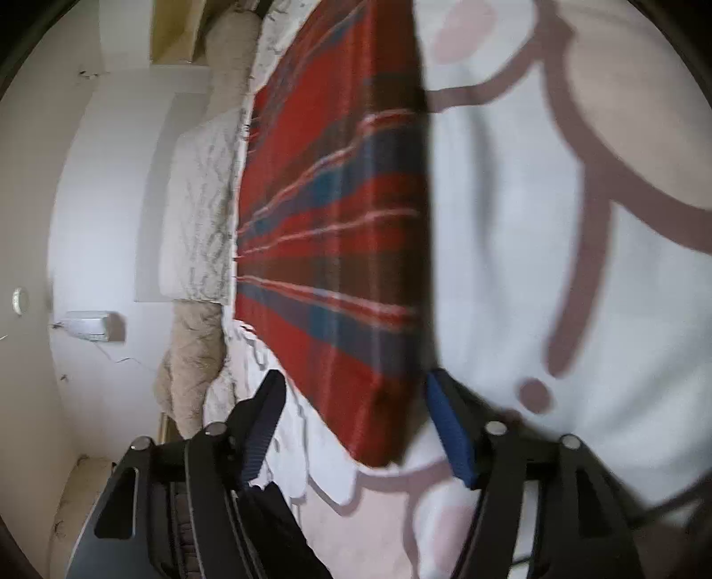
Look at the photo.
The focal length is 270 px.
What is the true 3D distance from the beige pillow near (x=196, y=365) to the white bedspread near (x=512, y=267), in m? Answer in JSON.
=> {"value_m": 0.843}
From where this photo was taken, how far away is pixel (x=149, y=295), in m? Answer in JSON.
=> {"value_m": 1.026}
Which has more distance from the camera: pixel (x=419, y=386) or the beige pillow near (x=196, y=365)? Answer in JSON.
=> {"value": "beige pillow near (x=196, y=365)"}
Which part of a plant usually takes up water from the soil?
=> The roots
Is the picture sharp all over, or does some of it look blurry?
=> Some of it looks blurry, especially the patterned fabric close to the camera on the right.
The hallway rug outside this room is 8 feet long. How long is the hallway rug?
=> 8 feet
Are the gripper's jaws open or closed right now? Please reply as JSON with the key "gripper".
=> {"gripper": "open"}
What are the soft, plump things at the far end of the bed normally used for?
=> Resting your head
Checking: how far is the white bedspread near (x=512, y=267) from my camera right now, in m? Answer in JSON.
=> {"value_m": 0.082}
